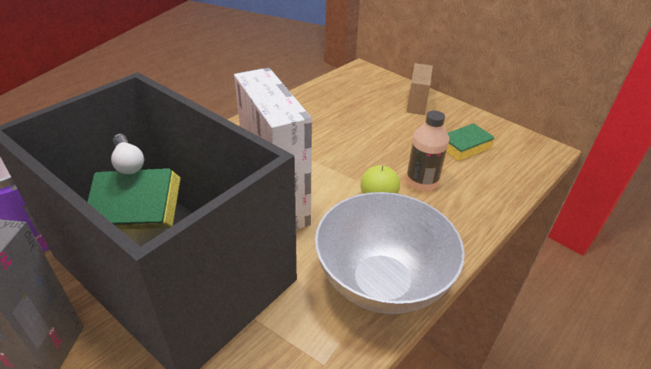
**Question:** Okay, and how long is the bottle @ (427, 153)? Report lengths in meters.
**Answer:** 0.143 m

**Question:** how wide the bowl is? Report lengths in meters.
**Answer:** 0.194 m

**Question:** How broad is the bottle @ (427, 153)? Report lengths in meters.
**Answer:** 0.055 m

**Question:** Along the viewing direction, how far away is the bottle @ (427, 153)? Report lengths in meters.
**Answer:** 0.759 m

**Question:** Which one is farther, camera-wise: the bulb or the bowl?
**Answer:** The bowl

